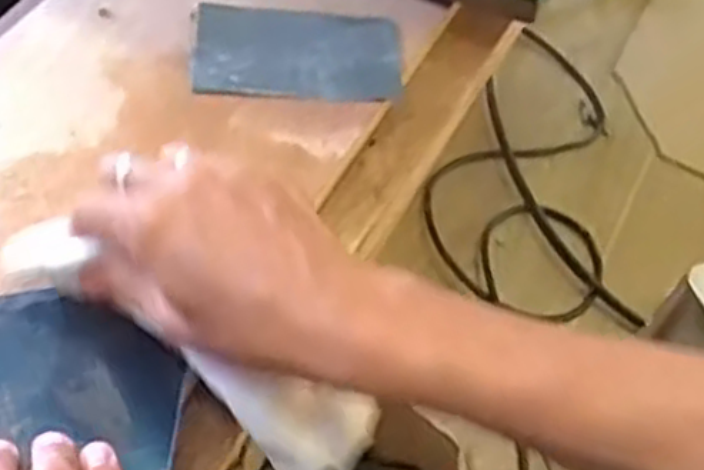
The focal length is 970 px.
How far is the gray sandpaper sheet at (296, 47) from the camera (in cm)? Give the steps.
Edges: (192, 47), (402, 60)
Actual span ~ 11.9 cm
Span in the image = sqrt((402 - 192)**2 + (60 - 47)**2) = 210 px
Distance = focal length * actual span / span in the image = 970 * 11.9 / 210 = 55.0 cm
